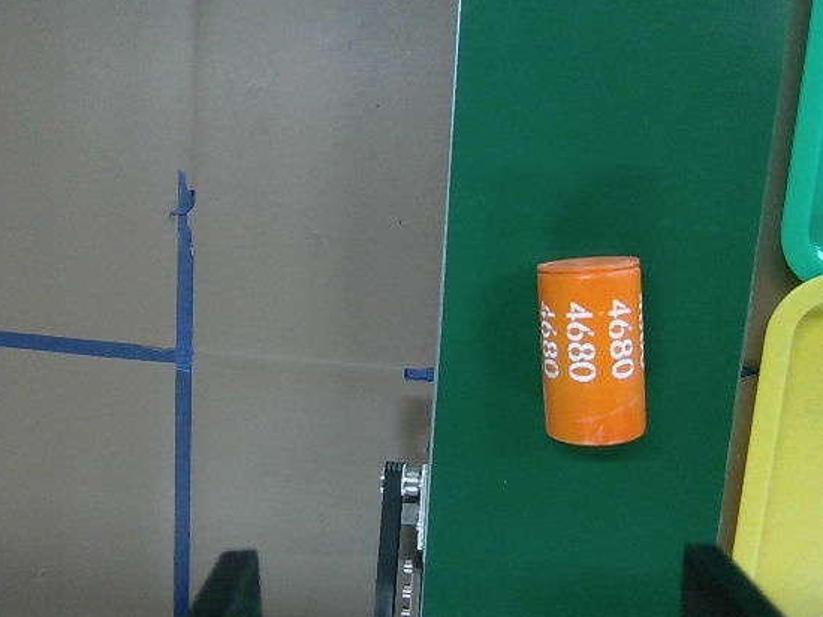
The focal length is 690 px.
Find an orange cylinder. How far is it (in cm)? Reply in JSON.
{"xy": [590, 297], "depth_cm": 30.9}
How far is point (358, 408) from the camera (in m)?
0.429
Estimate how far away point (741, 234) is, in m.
0.328
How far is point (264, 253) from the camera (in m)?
0.417
